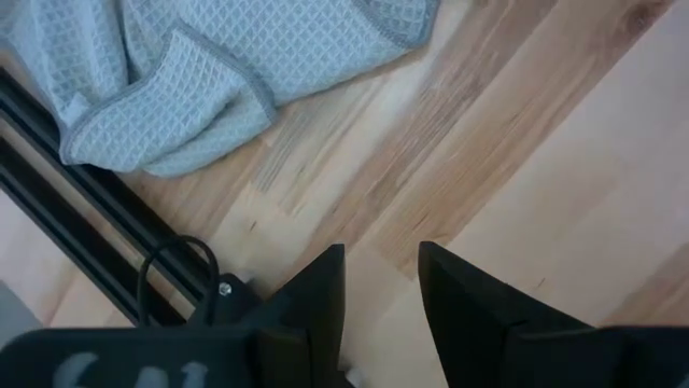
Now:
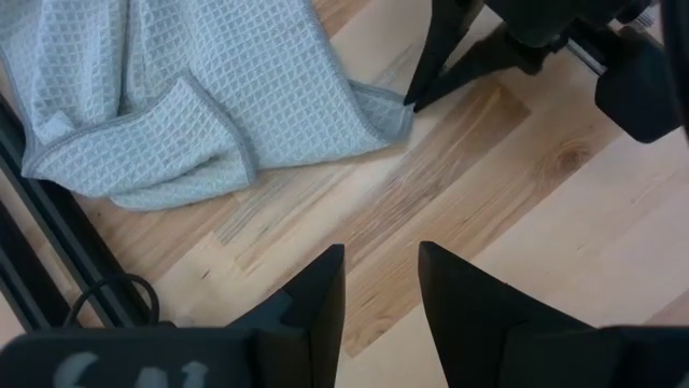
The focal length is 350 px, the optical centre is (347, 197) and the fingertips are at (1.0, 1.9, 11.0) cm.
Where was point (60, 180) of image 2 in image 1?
[94, 161]
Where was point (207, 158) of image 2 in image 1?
[223, 106]
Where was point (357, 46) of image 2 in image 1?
out of view
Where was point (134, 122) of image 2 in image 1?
[143, 88]
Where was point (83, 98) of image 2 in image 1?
[93, 74]
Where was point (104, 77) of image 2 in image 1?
[106, 46]
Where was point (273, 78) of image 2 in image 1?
[267, 2]
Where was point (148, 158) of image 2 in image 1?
[166, 121]
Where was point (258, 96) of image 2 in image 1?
[257, 27]
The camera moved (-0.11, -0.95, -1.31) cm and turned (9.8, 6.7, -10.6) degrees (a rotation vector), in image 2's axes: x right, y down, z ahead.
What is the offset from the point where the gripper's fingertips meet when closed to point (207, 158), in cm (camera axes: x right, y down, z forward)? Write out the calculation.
In image 1: (223, 106)
Lens distortion: small
Corrected for the turn = (223, 106) rotated by (-9.8, -6.7, 10.6) degrees = (194, 140)
Disparity in y = 140 - 158 = -18 px
Pixels from centre = 140 - 197 = -57 px
Depth = (focal length * move down - pixels from centre * move ahead) / disparity = (350 * (-0.95) - (-57) * (-1.31)) / (-18) = (-332.5 - 74.67) / (-18) = -407.17 / (-18) = 22.6 cm
Right of the camera = (x - centre x) * depth / focal length = (207 - 347) * 22.6 / 350 = -9.0 cm
Down from the camera = (y - centre y) * depth / focal length = (158 - 197) * 22.6 / 350 = -2.5 cm
Offset = (right, down, depth) - fingertips = (-9.0, -2.5, 22.6) - (1.0, 1.9, 11.0) = (-10.0, -4.4, 11.6) cm
Between the fingers? no
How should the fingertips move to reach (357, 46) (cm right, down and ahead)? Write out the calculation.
In image 1: out of view, so can't triangulate
Depth ≈ 24.1 cm
Right of the camera = (x - centre x) * depth / focal length = (357 - 347) * 24.1 / 350 = 0.7 cm
Down from the camera = (y - centre y) * depth / focal length = (46 - 197) * 24.1 / 350 = -10.4 cm
Offset = (right, down, depth) - fingertips = (0.7, -10.4, 24.1) - (1.0, 1.9, 11.0) = (-0.3, -12.3, 13.1) cm
Between the fingers? no
